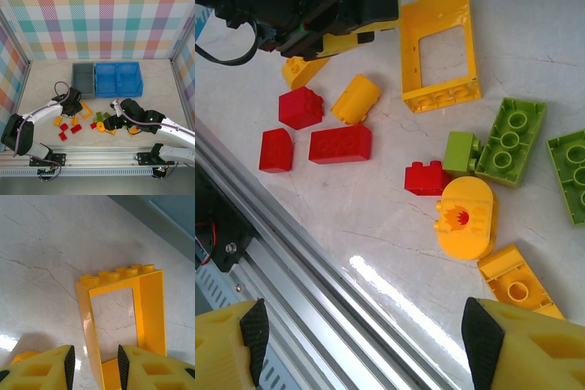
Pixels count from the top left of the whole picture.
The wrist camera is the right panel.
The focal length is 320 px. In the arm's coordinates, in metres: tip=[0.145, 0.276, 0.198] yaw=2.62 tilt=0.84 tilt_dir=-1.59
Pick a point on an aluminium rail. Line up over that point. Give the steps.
Aluminium rail: pixel (306, 268)
Where the gripper would land: (477, 291)
Error right in the image ~ -0.174 m
Error up in the image ~ 0.024 m
Image right, in the arm's axes = (cos(yaw), sin(yaw)) = (cos(2.62), sin(2.62)) = (-0.867, 0.498)
Image up, in the arm's axes = (-sin(yaw), cos(yaw)) = (-0.498, -0.867)
Move = error right * image right + error up * image up = -0.174 * (-0.867, 0.498) + 0.024 * (-0.498, -0.867) = (0.139, -0.107) m
New position = tip + move = (0.145, 0.276) + (0.139, -0.107) = (0.284, 0.169) m
Length of the move = sqrt(0.139**2 + (-0.107)**2) = 0.175 m
Already lined up (within 0.02 m)? 0.175 >= 0.02, so no
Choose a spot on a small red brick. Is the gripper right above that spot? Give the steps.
Small red brick: pixel (427, 177)
Where the gripper would land: (477, 291)
Error right in the image ~ -0.025 m
Error up in the image ~ 0.090 m
Image right, in the arm's axes = (cos(yaw), sin(yaw)) = (cos(2.62), sin(2.62)) = (-0.867, 0.498)
Image up, in the arm's axes = (-sin(yaw), cos(yaw)) = (-0.498, -0.867)
Move = error right * image right + error up * image up = -0.025 * (-0.867, 0.498) + 0.090 * (-0.498, -0.867) = (-0.023, -0.090) m
New position = tip + move = (0.145, 0.276) + (-0.023, -0.090) = (0.122, 0.186) m
Length of the move = sqrt((-0.023)**2 + (-0.090)**2) = 0.093 m
Lined up (within 0.02 m)? 0.093 >= 0.02, so no
